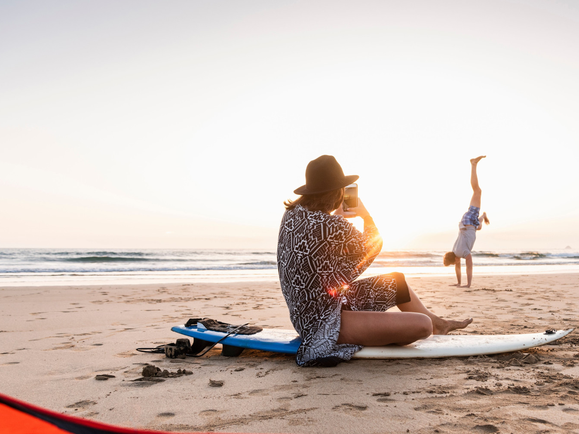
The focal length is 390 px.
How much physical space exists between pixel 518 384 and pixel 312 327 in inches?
47.5

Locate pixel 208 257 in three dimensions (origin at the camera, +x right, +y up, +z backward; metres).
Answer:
(-5.69, -2.89, -27.78)

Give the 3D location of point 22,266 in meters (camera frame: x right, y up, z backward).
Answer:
(-11.58, -2.14, -17.19)

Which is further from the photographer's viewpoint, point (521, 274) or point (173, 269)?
point (173, 269)

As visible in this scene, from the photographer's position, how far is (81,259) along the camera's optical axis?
2154 cm

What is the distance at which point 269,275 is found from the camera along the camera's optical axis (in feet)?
41.8

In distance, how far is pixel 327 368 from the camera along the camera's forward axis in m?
2.56

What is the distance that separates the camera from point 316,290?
2.49 metres

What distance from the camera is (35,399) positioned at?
2.14m

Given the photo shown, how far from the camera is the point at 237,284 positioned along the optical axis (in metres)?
9.37

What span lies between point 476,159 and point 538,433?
6197 millimetres

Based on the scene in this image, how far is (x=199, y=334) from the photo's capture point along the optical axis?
312 centimetres

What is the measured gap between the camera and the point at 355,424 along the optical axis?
5.59 feet

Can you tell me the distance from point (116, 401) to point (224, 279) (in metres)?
8.94

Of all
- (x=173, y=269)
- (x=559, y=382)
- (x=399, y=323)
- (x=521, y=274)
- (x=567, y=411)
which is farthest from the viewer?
(x=173, y=269)

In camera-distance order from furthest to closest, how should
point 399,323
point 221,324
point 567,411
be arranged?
point 221,324 → point 399,323 → point 567,411

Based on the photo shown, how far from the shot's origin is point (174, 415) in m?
1.86

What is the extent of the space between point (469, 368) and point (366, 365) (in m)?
0.65

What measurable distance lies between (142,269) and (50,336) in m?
12.4

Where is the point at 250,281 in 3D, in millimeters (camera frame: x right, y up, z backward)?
(-1004, -1692, -10235)

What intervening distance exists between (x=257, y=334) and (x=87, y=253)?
27.0 meters

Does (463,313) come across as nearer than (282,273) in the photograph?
No

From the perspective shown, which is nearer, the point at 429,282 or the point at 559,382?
the point at 559,382
